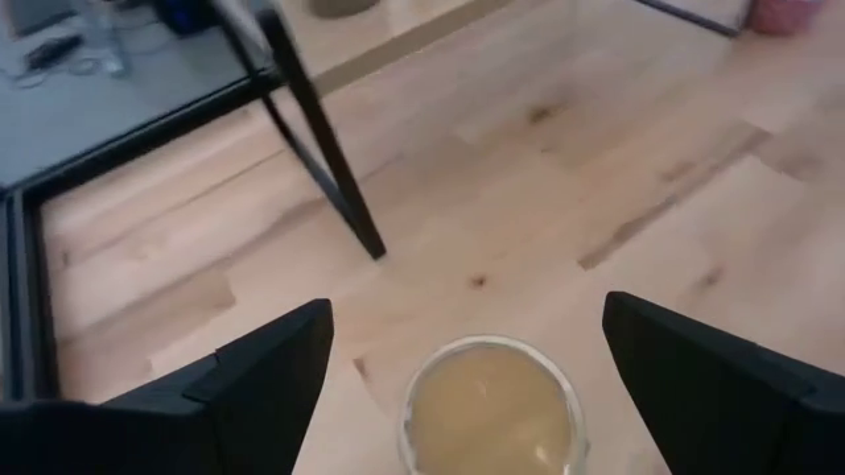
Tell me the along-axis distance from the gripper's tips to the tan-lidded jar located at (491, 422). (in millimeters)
14

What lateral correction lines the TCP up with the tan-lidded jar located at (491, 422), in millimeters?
right 11

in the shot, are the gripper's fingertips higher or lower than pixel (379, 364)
higher

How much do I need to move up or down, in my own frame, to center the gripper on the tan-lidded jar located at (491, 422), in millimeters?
down 47

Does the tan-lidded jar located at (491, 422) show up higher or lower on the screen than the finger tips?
lower

